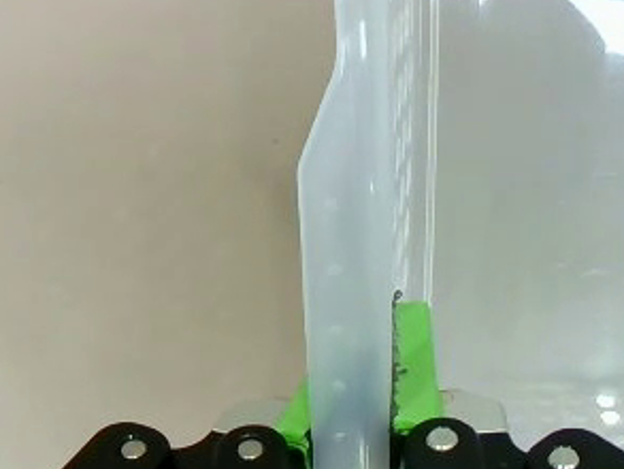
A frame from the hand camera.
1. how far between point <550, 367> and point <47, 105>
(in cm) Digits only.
18.5
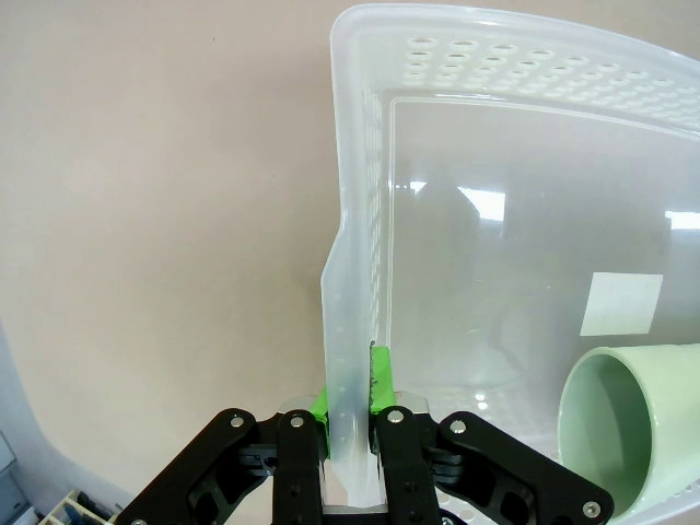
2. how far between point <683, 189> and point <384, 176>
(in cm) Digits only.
17.6
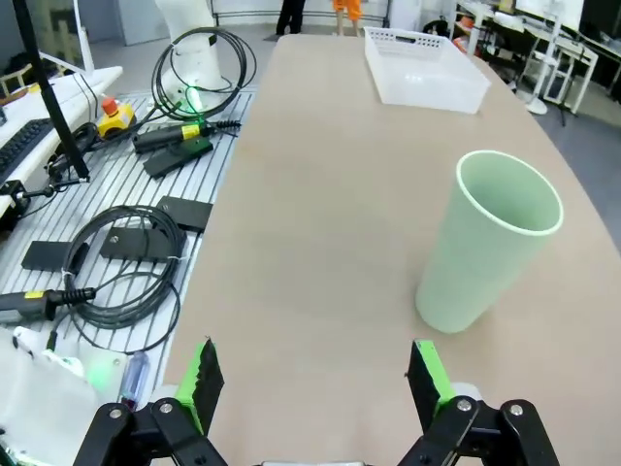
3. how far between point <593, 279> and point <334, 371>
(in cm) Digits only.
36.6
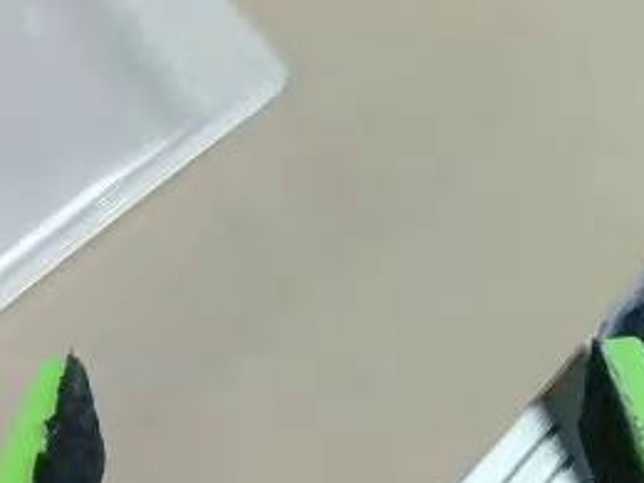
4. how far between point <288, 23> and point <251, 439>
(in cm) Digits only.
22.2
